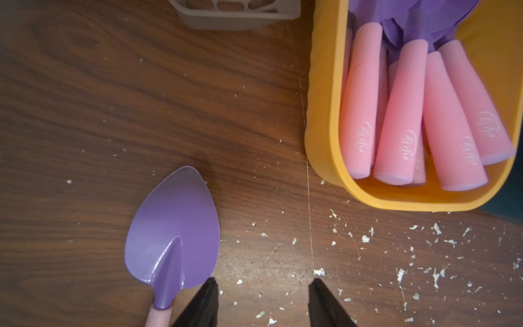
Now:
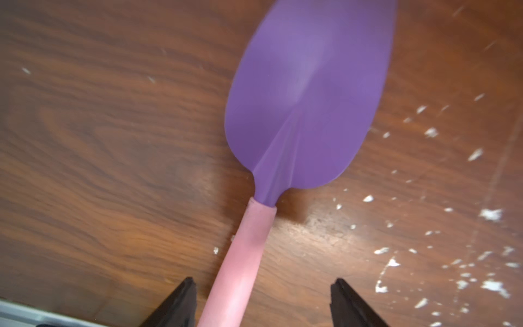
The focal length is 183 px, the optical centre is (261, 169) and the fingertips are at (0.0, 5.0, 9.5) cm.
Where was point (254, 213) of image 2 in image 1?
[153, 317]
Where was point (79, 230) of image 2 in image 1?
out of view
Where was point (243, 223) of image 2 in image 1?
[146, 326]
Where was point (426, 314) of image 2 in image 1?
out of view
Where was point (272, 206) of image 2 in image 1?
[167, 308]
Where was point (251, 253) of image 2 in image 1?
out of view
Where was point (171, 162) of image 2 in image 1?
[87, 291]
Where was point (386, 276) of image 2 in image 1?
out of view
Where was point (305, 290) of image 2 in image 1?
out of view
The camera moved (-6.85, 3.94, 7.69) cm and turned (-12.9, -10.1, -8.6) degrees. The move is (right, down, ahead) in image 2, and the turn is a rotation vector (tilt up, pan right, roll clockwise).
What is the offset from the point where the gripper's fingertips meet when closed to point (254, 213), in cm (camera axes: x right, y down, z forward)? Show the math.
In image 1: (153, 317)
Lens distortion: small
Corrected for the turn = (153, 317) rotated by (12.9, 10.1, 8.6) degrees = (189, 239)
Shift in x = 189 - 254 = -65 px
Pixels from centre = 189 - 261 = -72 px
Depth = (focal length * move right - pixels from centre * move ahead) / shift = (183 * (-6.85) - (-72) * 7.69) / (-65) = (-1253.55 - (-553.68)) / (-65) = -699.87 / (-65) = 10.8 cm
Right of the camera ≈ -0.4 cm
Down from the camera ≈ 2.4 cm
From the fingertips = (right, down, depth) - fingertips = (-0.4, 2.4, 10.8) - (0.0, 5.0, 9.5) = (-0.4, -2.6, 1.3) cm
Between the fingers? no
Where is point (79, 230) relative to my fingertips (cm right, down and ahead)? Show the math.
In image 1: out of view, so can't triangulate
Depth ≈ 12.3 cm
Right of the camera ≈ -12.3 cm
Down from the camera ≈ 3.8 cm
From the fingertips = (right, down, depth) - fingertips = (-12.3, 3.8, 12.3) - (0.0, 5.0, 9.5) = (-12.3, -1.2, 2.8) cm
Between the fingers? no
